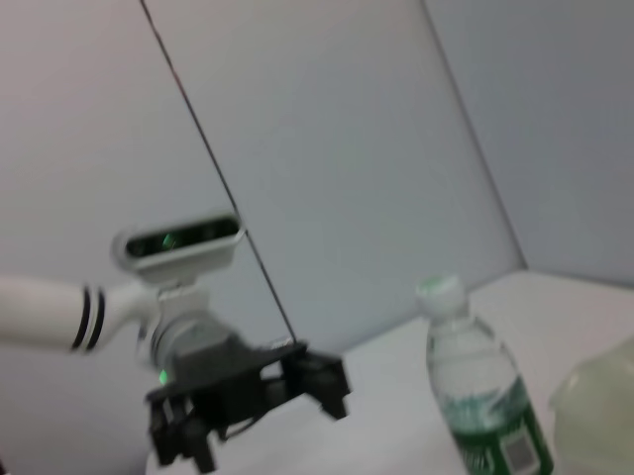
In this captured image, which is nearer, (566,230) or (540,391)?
(540,391)

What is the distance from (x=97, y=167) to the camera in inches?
29.62

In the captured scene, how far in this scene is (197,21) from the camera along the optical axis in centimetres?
77.8

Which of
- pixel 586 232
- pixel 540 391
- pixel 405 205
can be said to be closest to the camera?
pixel 540 391

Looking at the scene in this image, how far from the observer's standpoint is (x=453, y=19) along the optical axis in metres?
0.79

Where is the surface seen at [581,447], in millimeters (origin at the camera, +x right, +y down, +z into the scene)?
(171, 139, 402)

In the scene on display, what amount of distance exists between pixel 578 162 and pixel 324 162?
319 mm

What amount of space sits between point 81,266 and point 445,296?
53.7 centimetres

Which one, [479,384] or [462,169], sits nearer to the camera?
[479,384]

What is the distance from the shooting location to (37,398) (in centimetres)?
75.5

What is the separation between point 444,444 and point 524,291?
340 millimetres

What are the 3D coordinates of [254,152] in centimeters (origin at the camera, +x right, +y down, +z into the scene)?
(-9.3, -11.5, 80.2)

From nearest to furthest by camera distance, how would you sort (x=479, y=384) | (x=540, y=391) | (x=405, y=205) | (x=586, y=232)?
1. (x=479, y=384)
2. (x=540, y=391)
3. (x=586, y=232)
4. (x=405, y=205)

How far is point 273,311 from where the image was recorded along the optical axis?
837mm

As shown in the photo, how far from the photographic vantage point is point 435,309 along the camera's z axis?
1.281 ft

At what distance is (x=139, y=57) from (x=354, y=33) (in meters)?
0.28

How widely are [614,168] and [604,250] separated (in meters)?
0.12

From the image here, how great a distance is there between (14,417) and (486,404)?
618mm

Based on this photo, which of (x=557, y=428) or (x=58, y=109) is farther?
(x=58, y=109)

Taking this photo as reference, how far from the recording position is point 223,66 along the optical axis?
0.78 meters

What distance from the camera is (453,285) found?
38.6 centimetres

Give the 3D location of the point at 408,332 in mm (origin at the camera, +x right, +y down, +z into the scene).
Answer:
(118, 131, 832)

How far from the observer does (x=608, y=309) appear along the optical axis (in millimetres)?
666
